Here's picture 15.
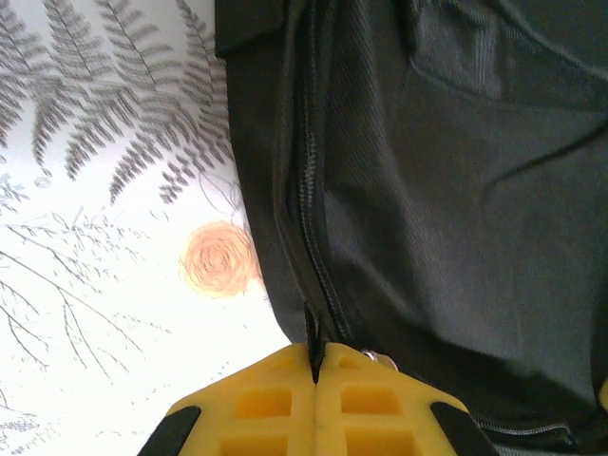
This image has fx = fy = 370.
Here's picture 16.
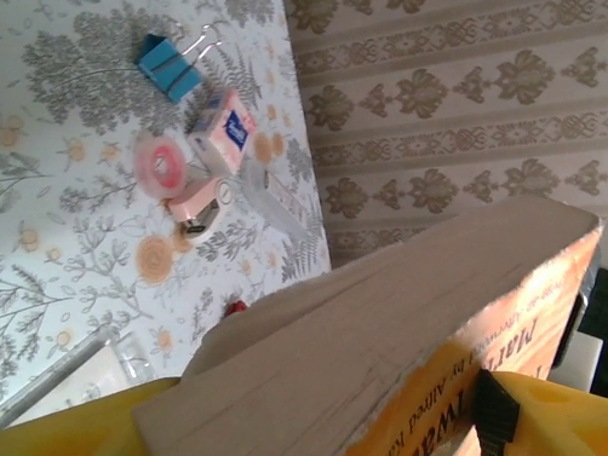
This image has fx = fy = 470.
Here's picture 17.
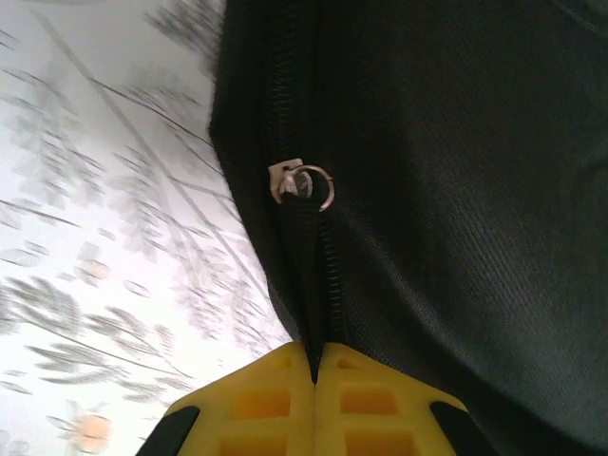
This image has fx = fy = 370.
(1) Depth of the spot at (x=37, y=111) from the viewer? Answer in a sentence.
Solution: It's roughly 11.9 centimeters from the lens.
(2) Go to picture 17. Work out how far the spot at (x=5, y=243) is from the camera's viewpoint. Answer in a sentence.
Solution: It's 12.5 centimeters away.
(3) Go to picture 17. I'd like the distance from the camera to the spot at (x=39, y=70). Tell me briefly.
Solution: Close to 11.7 centimeters.
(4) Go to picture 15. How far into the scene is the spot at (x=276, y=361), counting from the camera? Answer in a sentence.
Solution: I'd estimate 8.1 centimeters.
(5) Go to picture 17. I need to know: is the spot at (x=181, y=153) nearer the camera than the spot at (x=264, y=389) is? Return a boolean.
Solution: false
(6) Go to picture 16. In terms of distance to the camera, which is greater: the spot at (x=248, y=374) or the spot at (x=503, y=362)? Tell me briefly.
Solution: The spot at (x=503, y=362).
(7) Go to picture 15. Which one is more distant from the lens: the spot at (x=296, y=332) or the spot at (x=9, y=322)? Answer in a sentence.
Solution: I think the spot at (x=296, y=332).
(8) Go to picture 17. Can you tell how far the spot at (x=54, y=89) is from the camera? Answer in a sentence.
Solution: The spot at (x=54, y=89) sits about 11.9 centimeters away.
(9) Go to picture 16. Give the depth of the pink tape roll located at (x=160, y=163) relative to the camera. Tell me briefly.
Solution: Looks like 39.1 centimeters.
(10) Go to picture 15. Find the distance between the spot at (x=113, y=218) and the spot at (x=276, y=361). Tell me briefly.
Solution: roughly 11.8 centimeters
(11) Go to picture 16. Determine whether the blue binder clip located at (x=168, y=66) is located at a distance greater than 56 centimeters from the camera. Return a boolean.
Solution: false
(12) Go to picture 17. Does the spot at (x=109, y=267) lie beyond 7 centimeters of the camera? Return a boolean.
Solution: true
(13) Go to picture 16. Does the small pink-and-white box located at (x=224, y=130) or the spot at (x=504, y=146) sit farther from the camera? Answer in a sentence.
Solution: The spot at (x=504, y=146), it's more distant.
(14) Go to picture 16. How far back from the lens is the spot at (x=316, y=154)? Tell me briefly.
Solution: About 74.0 centimeters.
